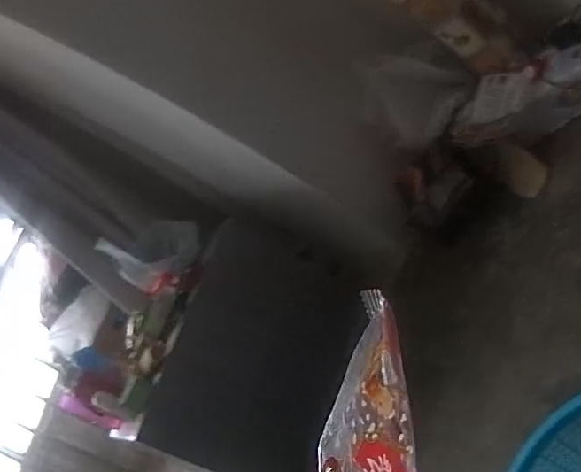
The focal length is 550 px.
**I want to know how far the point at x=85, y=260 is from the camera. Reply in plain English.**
The depth is 1.33m.

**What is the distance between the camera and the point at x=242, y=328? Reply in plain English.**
Roughly 1.16m from the viewpoint.

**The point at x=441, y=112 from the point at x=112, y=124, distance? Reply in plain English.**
0.78m or so.

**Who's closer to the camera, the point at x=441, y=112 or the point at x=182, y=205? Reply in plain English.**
The point at x=441, y=112 is in front.

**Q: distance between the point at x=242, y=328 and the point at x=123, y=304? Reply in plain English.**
Estimated: 0.39m.

